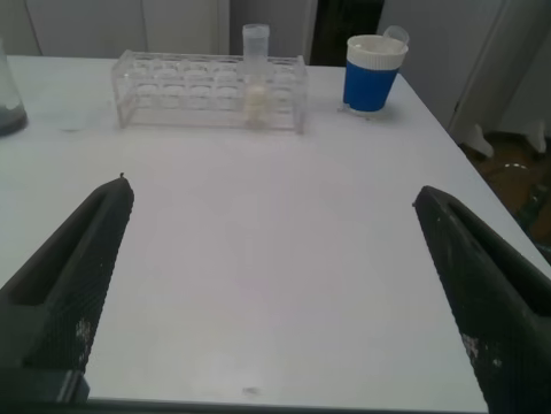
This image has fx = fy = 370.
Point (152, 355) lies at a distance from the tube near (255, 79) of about 34.6 centimeters.
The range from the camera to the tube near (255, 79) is 46.7 centimeters.
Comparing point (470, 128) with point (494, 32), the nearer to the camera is point (494, 32).
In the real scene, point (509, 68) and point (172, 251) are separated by 183.7 centimeters, point to point.
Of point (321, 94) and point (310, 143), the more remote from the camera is point (321, 94).
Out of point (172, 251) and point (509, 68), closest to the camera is point (172, 251).
